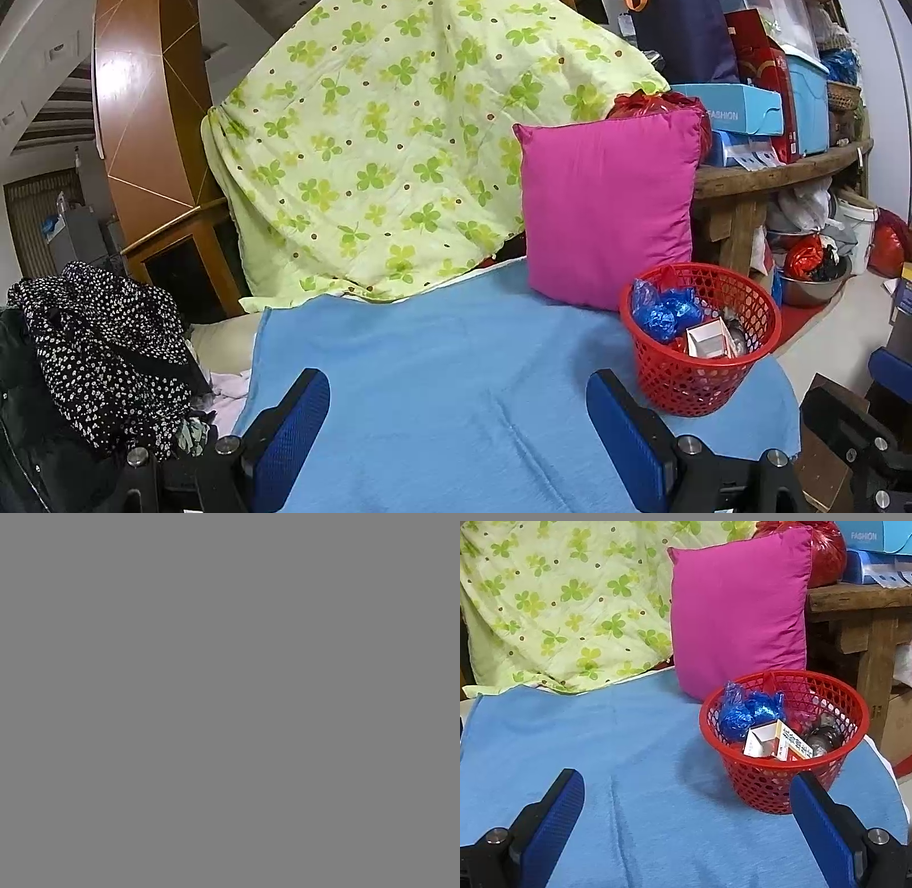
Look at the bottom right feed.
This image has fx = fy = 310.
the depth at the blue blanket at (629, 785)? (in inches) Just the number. 20.9
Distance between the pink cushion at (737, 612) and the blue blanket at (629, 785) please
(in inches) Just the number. 14.6
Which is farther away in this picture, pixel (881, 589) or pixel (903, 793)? pixel (903, 793)
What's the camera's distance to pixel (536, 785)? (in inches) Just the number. 22.5
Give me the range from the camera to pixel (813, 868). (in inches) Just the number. 13.7
